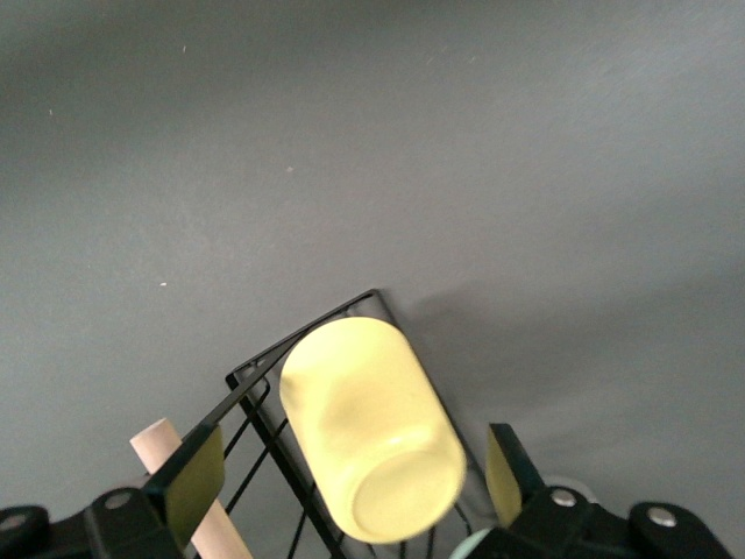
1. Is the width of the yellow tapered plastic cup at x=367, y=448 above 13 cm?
No
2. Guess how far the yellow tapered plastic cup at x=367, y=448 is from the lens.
Around 6.9 in.
